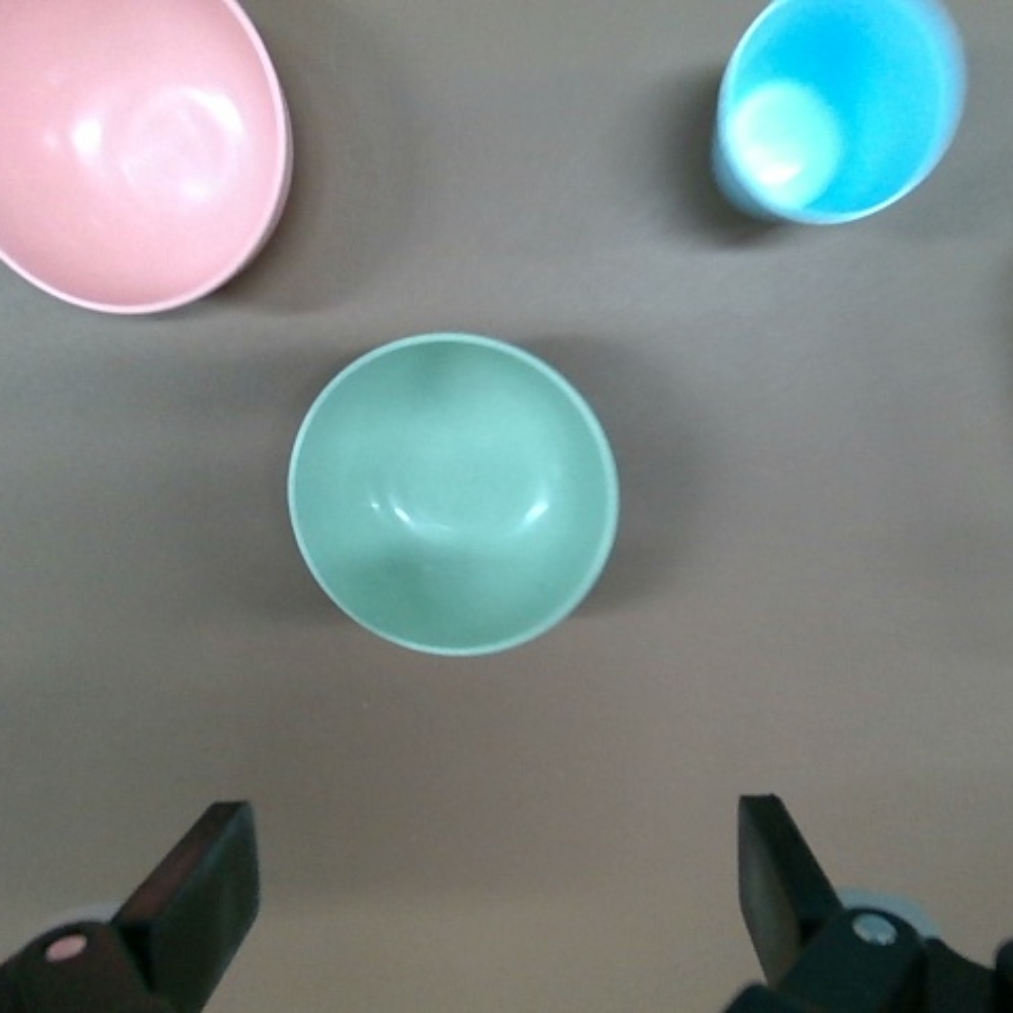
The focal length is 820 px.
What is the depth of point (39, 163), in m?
0.342
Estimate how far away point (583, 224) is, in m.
0.364
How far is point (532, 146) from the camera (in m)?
0.358
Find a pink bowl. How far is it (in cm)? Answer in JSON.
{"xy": [104, 148], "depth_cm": 35.5}
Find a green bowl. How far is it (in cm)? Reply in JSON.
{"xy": [450, 490], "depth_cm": 38.6}
